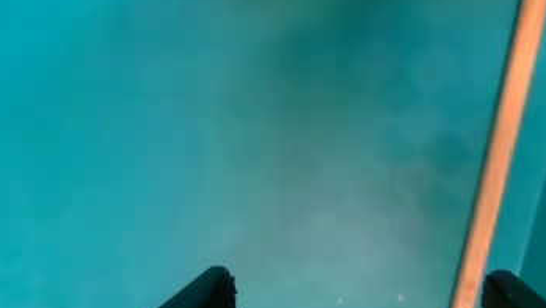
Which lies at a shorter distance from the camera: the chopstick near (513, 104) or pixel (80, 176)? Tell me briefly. Should be the chopstick near (513, 104).
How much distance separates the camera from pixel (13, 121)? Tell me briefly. Estimated at 17.3 cm.
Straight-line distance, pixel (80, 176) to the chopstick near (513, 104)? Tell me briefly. ~13.9 cm
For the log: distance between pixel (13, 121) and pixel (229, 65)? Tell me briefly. Estimated: 7.2 cm.
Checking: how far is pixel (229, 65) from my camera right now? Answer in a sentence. That's 15.3 cm.
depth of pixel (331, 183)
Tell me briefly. 16.2 cm or so.
